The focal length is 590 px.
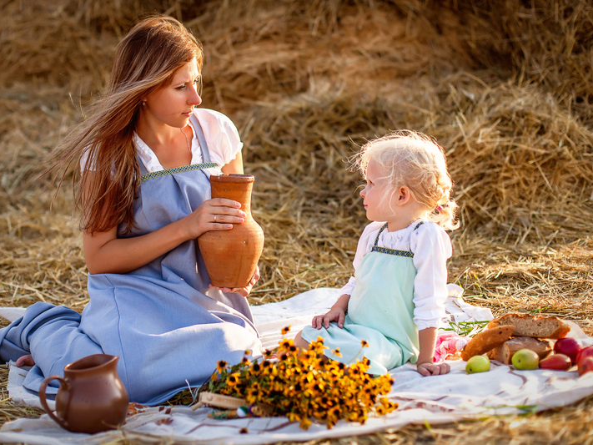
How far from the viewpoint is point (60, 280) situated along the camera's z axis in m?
4.52

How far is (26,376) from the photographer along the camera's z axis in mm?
2876

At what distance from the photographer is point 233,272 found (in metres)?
2.77

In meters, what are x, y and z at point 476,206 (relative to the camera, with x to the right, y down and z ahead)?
(1.50, -0.13, 4.94)

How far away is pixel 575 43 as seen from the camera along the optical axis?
5.77 m

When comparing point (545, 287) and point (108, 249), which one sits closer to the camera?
point (108, 249)

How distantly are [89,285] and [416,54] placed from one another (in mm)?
5011

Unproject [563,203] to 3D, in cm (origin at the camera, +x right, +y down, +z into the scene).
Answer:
(224, -16, 498)

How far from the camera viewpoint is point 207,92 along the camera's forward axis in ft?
23.0

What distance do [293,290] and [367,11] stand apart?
13.1 ft

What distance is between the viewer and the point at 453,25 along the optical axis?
264 inches

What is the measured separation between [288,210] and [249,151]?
111cm

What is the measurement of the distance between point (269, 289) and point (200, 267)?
1425 millimetres

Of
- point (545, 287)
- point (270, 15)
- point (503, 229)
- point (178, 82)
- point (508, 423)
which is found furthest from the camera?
point (270, 15)

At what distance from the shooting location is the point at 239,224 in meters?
2.75

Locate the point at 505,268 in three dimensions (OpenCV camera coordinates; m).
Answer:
(1.44, 0.32, 4.10)

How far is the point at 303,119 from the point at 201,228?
3547mm

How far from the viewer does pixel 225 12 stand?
7.25m

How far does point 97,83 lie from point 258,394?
633 cm

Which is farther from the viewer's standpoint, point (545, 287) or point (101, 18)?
point (101, 18)

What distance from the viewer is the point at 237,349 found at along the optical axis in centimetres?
277

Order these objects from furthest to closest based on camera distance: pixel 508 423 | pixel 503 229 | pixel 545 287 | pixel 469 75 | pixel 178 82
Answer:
1. pixel 469 75
2. pixel 503 229
3. pixel 545 287
4. pixel 178 82
5. pixel 508 423

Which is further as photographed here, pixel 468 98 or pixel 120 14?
pixel 120 14
